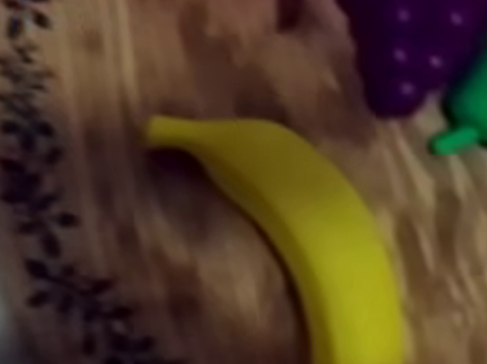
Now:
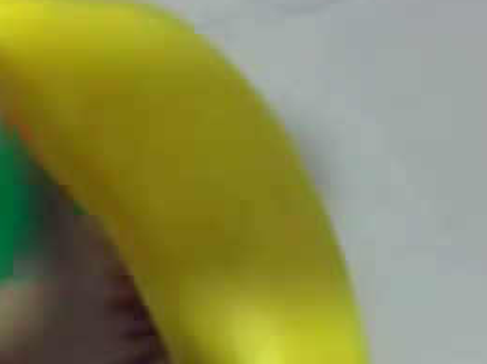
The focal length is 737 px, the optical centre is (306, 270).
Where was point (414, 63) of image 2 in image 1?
out of view
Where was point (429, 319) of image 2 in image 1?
out of view
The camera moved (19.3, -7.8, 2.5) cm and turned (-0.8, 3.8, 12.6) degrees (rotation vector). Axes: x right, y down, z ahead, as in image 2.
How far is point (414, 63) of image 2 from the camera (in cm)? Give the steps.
Same point in image 1: out of view, so can't triangulate
Depth ≈ 34.1 cm
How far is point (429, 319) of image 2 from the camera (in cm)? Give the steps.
Same point in image 1: out of view, so can't triangulate
Depth ≈ 33.2 cm
